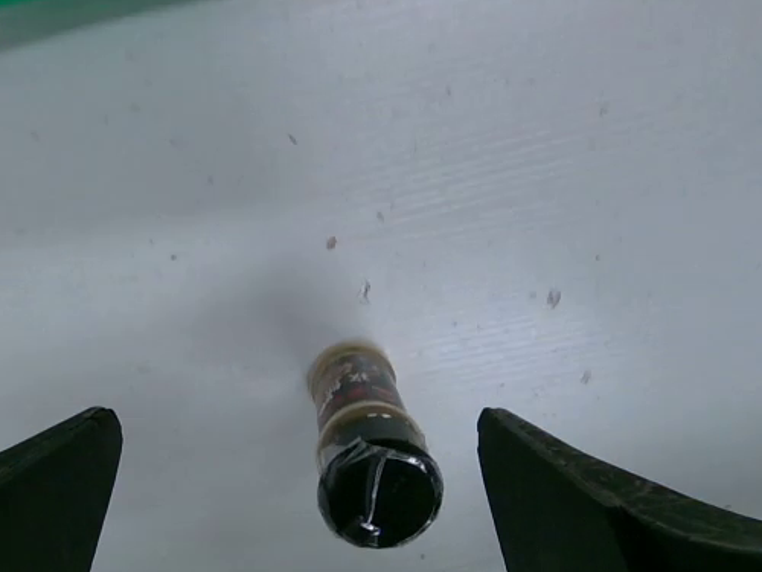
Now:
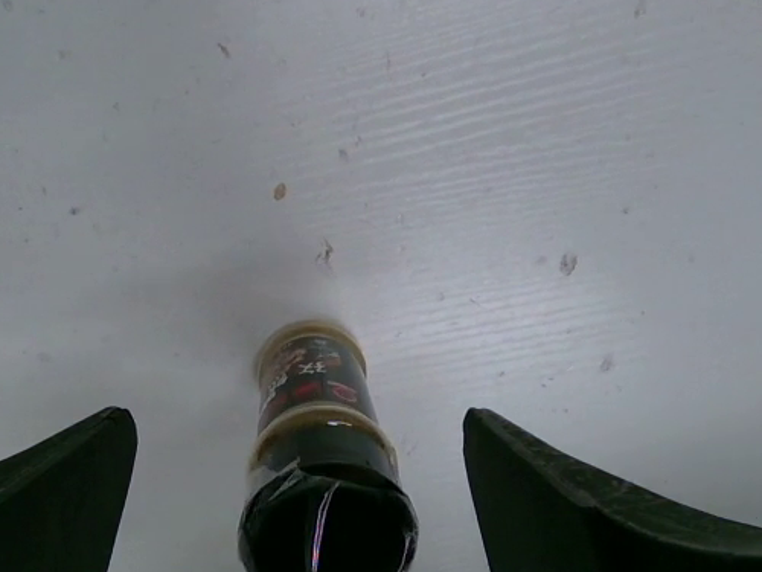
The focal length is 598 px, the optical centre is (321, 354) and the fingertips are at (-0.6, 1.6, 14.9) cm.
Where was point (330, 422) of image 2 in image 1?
[377, 414]
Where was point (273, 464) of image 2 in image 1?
[341, 441]
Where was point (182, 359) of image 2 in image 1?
[250, 371]
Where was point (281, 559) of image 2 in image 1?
[347, 507]
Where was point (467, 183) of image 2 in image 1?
[474, 237]
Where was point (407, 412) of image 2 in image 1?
[429, 414]
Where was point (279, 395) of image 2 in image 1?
[337, 397]
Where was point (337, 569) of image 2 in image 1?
[387, 514]
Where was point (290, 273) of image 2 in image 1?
[336, 305]
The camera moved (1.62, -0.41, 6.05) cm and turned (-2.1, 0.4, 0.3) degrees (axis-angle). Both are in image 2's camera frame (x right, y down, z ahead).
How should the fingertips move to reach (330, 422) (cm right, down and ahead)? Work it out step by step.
Same point in image 1: (377, 414)
Lens distortion: small
Corrected for the turn = (377, 414) rotated by (2.1, -0.4, -0.3) degrees = (373, 392)
Shift in x = 373 − 330 = 43 px
Pixels from centre = 373 − 321 = 52 px
Depth = (focal length × move right − pixels from centre × move ahead) / shift = (598 × 1.62 − 52 × 6.05) / 43 = (968.76 − 314.6) / 43 = 654.16 / 43 = 15.2 cm
Right of the camera = (x − centre x) × depth / focal length = (330 − 321) × 15.2 / 598 = 0.2 cm
Down from the camera = (y − centre y) × depth / focal length = (422 − 354) × 15.2 / 598 = 1.7 cm
Offset = (right, down, depth) − fingertips = (0.2, 1.7, 15.2) − (-0.6, 1.6, 14.9) = (0.8, 0.1, 0.3) cm
Between the fingers? yes
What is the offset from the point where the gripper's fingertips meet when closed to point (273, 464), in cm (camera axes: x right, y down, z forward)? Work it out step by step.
Same point in image 1: (341, 441)
Lens distortion: small
Corrected for the turn = (341, 441) rotated by (2.1, -0.4, -0.3) degrees = (337, 419)
Shift in x = 337 − 273 = 64 px
Pixels from centre = 337 − 321 = 16 px
Depth = (focal length × move right − pixels from centre × move ahead) / shift = (598 × 1.62 − 16 × 6.05) / 64 = (968.76 − 96.8) / 64 = 871.96 / 64 = 13.6 cm
Right of the camera = (x − centre x) × depth / focal length = (273 − 321) × 13.6 / 598 = -1.1 cm
Down from the camera = (y − centre y) × depth / focal length = (464 − 354) × 13.6 / 598 = 2.5 cm
Offset = (right, down, depth) − fingertips = (-1.1, 2.5, 13.6) − (-0.6, 1.6, 14.9) = (-0.5, 0.9, -1.3) cm
Between the fingers? yes
